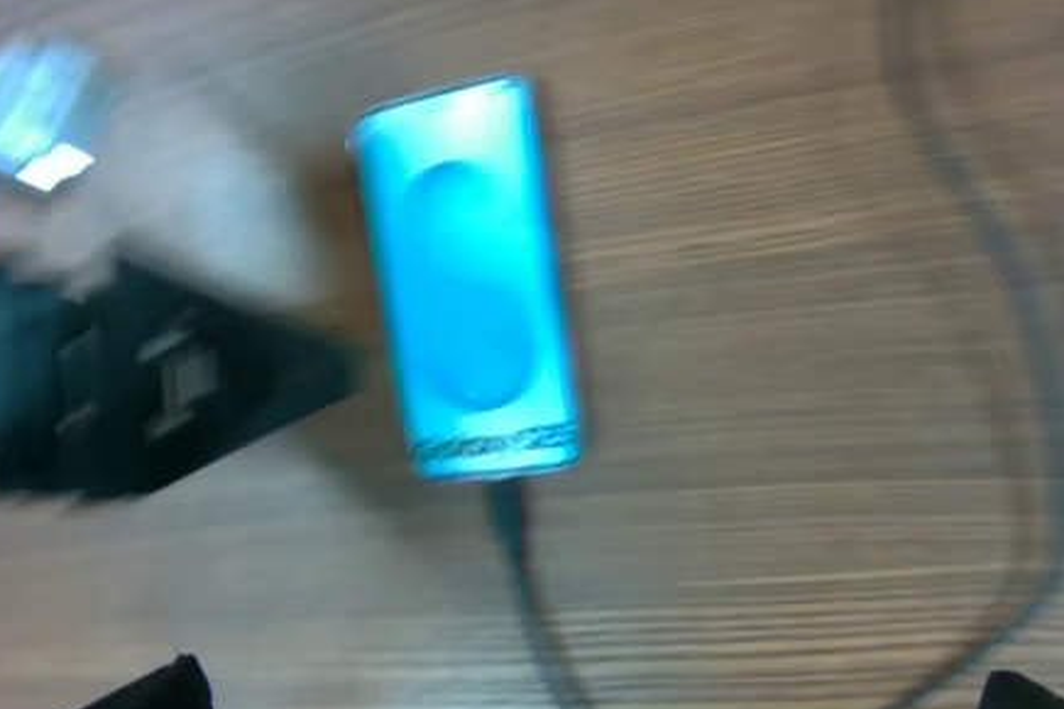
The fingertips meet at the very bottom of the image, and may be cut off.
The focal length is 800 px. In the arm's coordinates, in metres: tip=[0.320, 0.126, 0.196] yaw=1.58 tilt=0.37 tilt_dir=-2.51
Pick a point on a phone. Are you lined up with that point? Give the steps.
Phone: pixel (443, 145)
Going straight down, the gripper lands at: (717, 440)
Error right in the picture ≈ -0.104 m
Error up in the picture ≈ 0.109 m
Picture right, in the arm's axes = (cos(yaw), sin(yaw)) = (cos(1.58), sin(1.58)) = (-0.009, 1.000)
Picture up, in the arm's axes = (-sin(yaw), cos(yaw)) = (-1.000, -0.009)
Move = error right · picture right + error up · picture up = -0.104 · (-0.009, 1.000) + 0.109 · (-1.000, -0.009) = (-0.108, -0.105) m
Target = tip + move = (0.320, 0.126) + (-0.108, -0.105) = (0.212, 0.021) m
Distance to move = √((-0.108)² + (-0.105)²) = 0.151 m
Lined up (within 0.02 m)? 0.151 ≥ 0.02, so no
